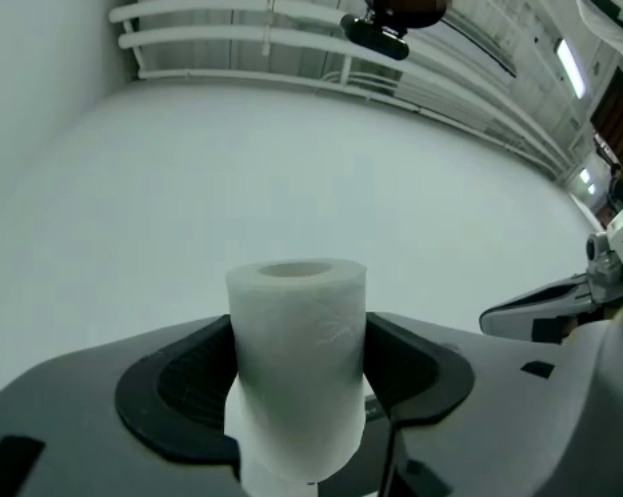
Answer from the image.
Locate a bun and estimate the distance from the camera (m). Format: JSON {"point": null, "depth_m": null}
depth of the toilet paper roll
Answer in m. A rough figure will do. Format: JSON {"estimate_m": 0.09}
